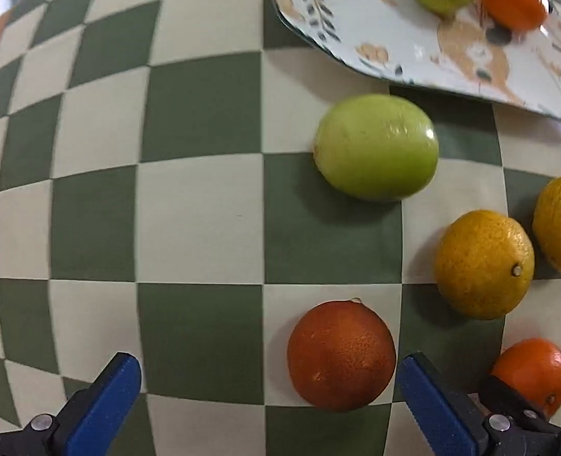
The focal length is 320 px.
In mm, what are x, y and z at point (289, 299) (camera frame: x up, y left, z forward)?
(-40, -5, 175)

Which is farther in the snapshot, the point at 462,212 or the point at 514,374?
the point at 462,212

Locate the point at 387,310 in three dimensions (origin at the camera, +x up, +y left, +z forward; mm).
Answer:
(-46, -62, 171)

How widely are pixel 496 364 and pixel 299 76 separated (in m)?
0.22

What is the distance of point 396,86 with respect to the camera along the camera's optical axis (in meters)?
0.18

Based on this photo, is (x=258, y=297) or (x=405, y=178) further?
(x=258, y=297)

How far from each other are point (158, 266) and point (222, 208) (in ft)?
0.17

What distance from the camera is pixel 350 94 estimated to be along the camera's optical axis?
0.18 metres

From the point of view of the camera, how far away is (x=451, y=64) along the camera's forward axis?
0.569 ft

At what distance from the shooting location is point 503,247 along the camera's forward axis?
12.6cm

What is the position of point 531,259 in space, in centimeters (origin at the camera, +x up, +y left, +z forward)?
(-1.2, -13.2, 12.7)

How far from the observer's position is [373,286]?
173mm

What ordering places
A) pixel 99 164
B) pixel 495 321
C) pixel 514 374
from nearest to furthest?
1. pixel 514 374
2. pixel 495 321
3. pixel 99 164

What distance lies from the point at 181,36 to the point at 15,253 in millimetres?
215

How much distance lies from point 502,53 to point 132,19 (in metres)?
0.29

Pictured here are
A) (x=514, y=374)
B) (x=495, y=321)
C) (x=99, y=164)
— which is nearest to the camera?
(x=514, y=374)

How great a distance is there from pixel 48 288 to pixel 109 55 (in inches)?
7.39

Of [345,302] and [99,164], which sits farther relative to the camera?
[99,164]

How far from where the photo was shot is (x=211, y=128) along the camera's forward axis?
18.7 cm

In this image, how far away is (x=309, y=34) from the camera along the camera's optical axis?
6.73 inches

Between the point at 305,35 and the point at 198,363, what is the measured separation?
21.1 cm

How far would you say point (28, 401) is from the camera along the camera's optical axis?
18.0cm

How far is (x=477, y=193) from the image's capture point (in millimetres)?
173
